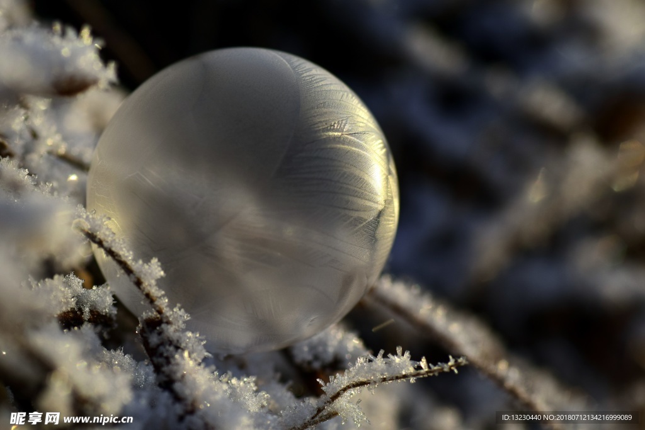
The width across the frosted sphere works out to 1.6 inches.
